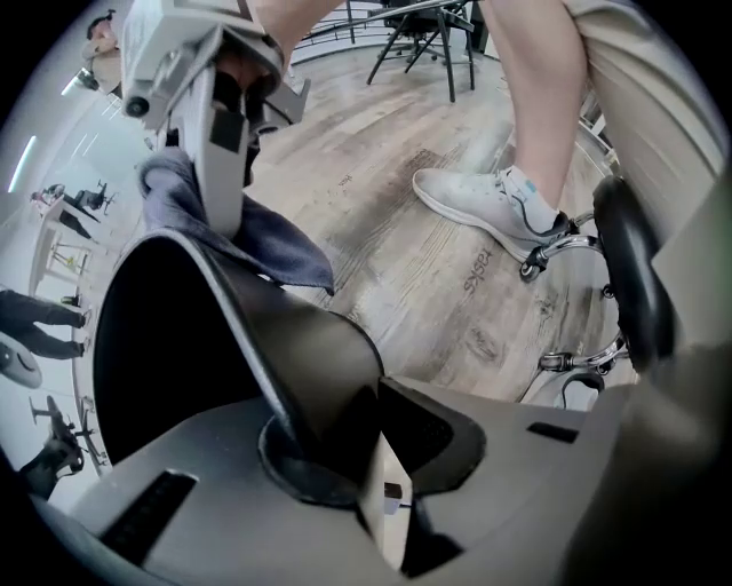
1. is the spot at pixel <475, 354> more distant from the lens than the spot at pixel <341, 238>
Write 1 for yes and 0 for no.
0
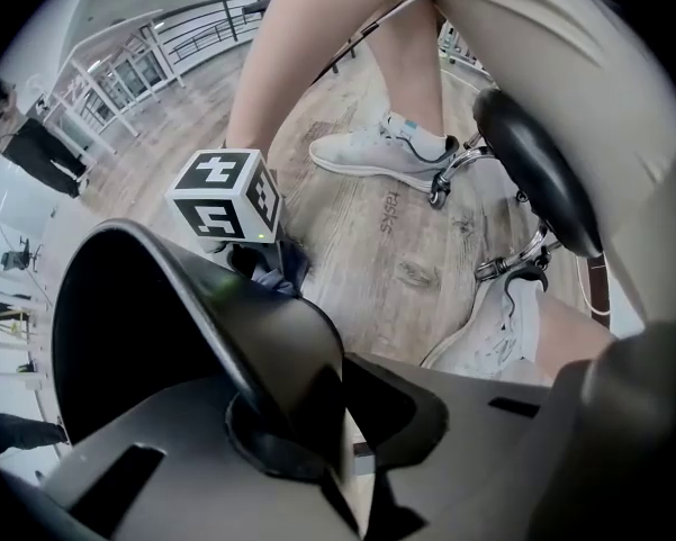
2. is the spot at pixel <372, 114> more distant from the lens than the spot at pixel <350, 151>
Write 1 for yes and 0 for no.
1
